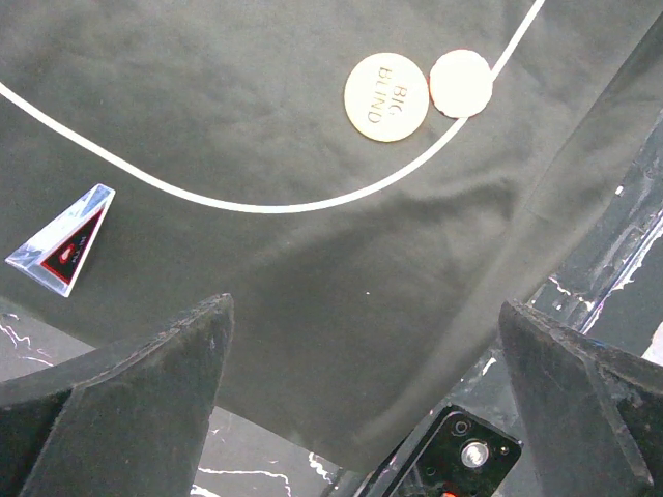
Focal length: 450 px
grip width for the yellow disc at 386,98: 5.1 cm
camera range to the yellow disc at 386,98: 26.6 cm
